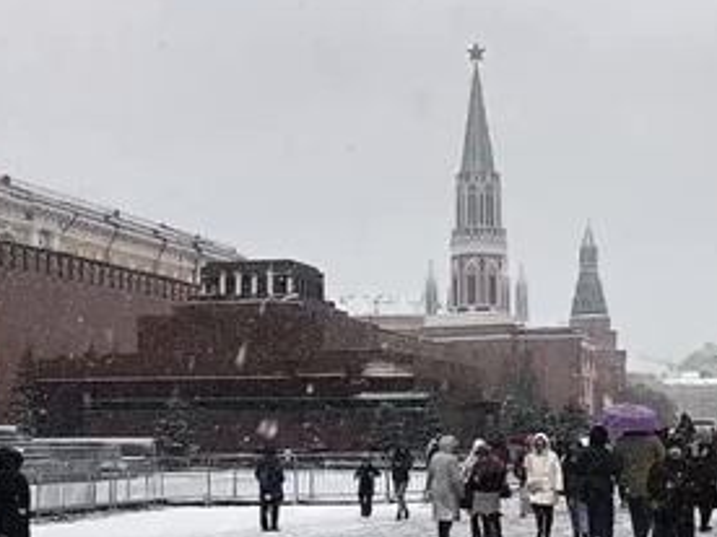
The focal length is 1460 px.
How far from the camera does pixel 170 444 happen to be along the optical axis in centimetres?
5539

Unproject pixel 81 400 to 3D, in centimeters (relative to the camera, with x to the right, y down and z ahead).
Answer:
(-1166, 561, 6198)

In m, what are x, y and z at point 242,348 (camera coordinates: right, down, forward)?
(-5.03, 3.53, 63.84)

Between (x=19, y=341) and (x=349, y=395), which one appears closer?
(x=349, y=395)

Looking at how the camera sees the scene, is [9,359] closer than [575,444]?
No

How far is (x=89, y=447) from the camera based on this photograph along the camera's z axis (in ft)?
132

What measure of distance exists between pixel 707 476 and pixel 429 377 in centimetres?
4775

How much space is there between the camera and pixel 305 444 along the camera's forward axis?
5831cm

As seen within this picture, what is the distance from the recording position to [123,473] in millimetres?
31264

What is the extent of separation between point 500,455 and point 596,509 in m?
5.46

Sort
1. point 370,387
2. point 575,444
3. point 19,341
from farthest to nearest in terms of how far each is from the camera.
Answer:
1. point 19,341
2. point 370,387
3. point 575,444

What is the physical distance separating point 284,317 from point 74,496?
124 ft

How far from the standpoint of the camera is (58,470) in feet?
93.7

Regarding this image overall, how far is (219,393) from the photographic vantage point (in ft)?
200

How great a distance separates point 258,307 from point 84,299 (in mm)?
13007

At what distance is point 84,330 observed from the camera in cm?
7507

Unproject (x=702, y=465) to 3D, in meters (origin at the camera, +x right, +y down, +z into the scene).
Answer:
(3.36, 1.93, 14.06)

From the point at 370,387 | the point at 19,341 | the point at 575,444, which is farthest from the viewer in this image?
the point at 19,341

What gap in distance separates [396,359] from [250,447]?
702 cm

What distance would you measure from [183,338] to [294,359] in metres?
7.23

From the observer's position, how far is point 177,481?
3375cm

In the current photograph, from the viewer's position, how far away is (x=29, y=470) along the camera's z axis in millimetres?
28002
